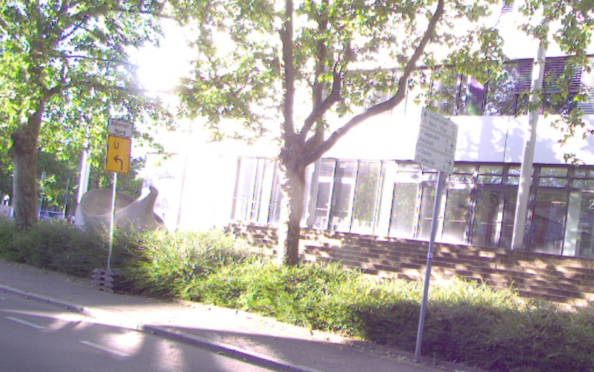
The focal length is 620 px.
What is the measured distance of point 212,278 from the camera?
12.5 meters

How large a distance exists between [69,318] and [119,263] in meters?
3.75

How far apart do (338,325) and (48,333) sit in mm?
4195

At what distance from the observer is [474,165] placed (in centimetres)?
2330

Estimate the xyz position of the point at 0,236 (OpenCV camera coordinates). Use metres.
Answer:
(-7.69, 1.37, 18.28)

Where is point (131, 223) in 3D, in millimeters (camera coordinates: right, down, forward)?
(-4133, 990, 17039)

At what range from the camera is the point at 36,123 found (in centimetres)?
1903

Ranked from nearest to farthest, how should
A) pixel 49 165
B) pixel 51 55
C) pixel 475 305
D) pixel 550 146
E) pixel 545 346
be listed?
pixel 545 346, pixel 475 305, pixel 51 55, pixel 550 146, pixel 49 165

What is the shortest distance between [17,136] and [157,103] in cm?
385

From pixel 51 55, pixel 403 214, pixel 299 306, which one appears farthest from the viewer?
pixel 403 214

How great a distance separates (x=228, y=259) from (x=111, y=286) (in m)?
2.41

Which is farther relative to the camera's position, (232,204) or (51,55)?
(232,204)

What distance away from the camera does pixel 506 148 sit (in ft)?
72.9

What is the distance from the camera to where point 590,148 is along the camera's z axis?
2009 cm

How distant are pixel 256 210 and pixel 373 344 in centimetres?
2378

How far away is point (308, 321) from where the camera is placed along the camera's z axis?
10634 millimetres

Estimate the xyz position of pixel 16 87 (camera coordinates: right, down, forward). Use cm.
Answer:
(-655, -216, 1694)

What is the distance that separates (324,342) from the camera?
999 centimetres

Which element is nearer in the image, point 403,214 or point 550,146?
point 550,146

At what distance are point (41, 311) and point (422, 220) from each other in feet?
60.1

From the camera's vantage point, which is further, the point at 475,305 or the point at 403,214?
the point at 403,214

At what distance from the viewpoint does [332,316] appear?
10.4 metres

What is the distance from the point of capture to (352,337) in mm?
10190
